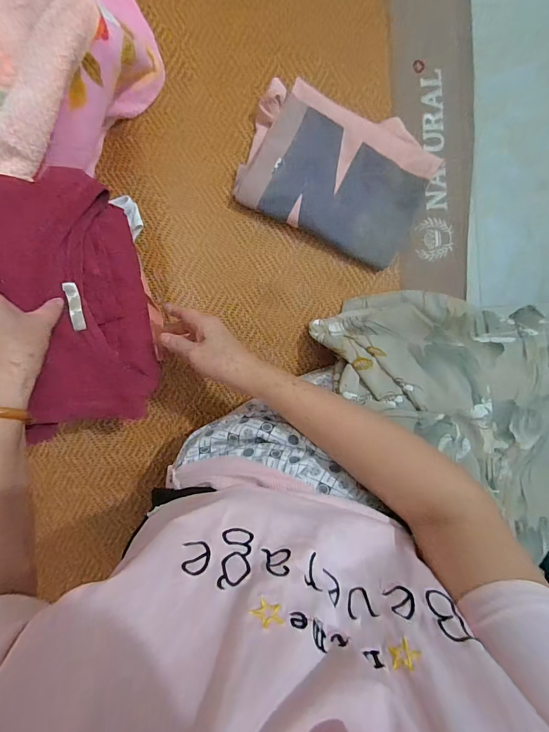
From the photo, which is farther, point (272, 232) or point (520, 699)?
point (272, 232)

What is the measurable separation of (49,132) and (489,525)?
1.911ft

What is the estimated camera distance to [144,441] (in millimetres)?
549

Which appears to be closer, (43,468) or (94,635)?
(94,635)

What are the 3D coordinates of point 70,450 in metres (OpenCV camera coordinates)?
(-0.294, 0.121, 0.535)

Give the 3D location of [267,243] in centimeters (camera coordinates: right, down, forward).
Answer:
(-1.0, -17.4, 52.9)

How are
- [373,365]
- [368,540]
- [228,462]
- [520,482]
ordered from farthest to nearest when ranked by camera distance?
[520,482], [373,365], [228,462], [368,540]

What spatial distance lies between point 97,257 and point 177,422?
0.809ft

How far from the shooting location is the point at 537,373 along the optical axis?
44.9 cm

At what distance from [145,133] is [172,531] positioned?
0.516 m

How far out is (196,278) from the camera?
0.530 meters

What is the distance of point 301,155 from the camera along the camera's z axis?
0.490 m

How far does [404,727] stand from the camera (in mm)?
173

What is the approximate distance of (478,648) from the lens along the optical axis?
0.698 feet

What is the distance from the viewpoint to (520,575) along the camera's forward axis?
262mm

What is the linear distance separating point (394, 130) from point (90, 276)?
1.438 feet

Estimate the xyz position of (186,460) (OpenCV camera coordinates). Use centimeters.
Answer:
(-10.4, 11.0, 43.5)

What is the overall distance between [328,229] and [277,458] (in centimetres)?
31.9

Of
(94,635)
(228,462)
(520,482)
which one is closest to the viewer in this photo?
(94,635)

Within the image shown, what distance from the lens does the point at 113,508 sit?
21.58 inches

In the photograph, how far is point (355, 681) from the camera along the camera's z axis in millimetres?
185

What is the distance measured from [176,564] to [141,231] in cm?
44.5
